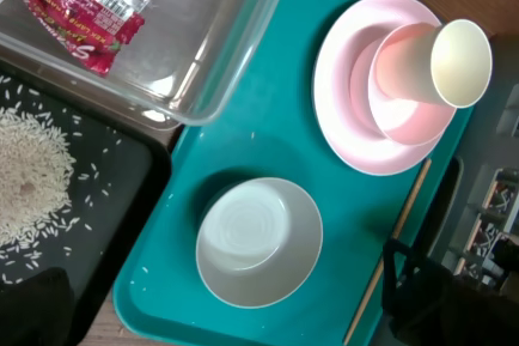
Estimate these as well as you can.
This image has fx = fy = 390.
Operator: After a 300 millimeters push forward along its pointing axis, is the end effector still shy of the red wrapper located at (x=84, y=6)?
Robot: No
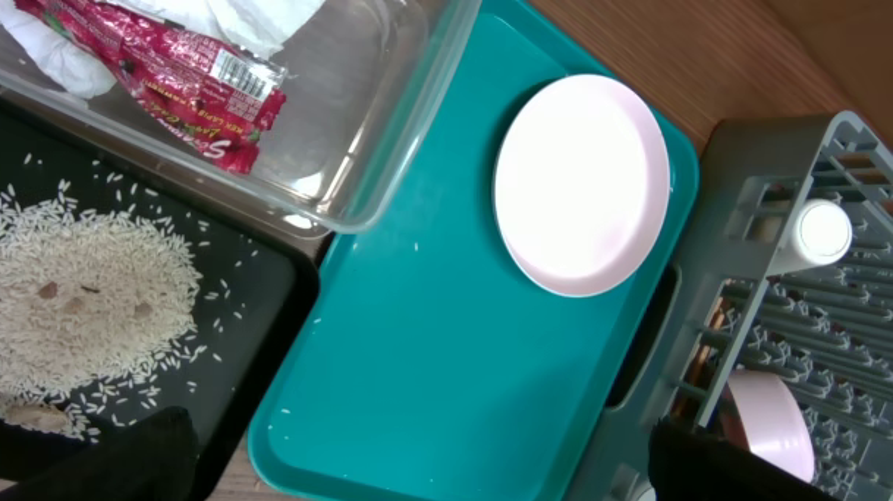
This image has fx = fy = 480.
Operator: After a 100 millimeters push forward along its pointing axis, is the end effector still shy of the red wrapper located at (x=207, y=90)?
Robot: Yes
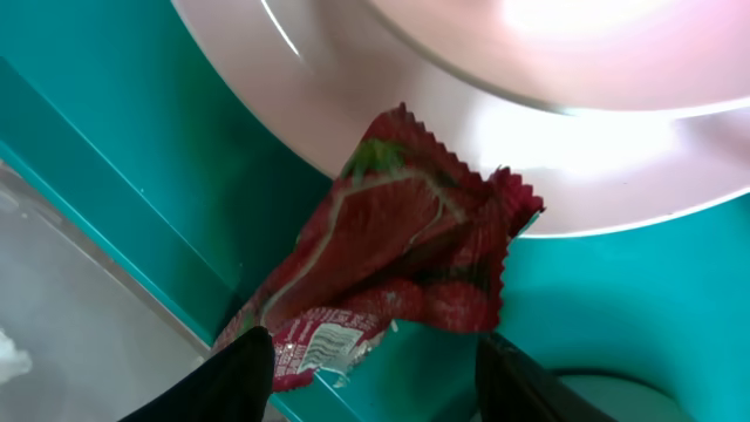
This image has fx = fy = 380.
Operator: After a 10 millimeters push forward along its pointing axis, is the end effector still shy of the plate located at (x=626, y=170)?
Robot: Yes
